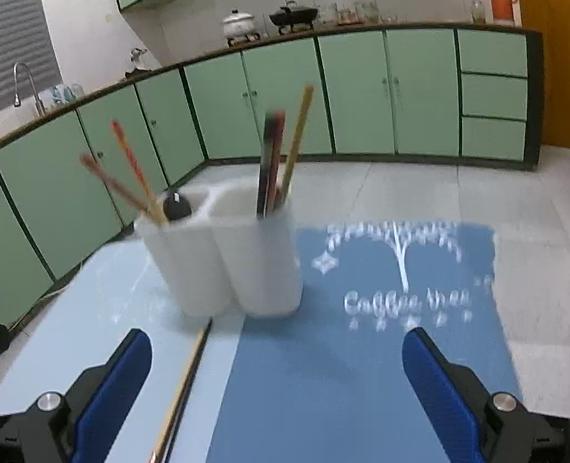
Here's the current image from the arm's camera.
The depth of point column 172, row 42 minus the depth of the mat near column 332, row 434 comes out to 2.22 meters.
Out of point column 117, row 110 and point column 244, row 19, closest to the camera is point column 117, row 110.
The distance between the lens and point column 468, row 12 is 1.54 meters.
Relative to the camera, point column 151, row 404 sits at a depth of 0.26 meters.
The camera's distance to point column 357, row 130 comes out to 1.80 meters.
